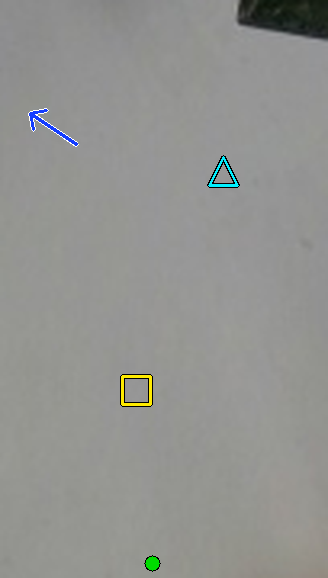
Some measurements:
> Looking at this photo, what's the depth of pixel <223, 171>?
27.7 cm
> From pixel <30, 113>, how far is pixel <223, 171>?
14.7 cm
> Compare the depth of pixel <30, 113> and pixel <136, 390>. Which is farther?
pixel <30, 113>
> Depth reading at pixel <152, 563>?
25.4 cm
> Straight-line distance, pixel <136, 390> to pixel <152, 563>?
6.9 cm
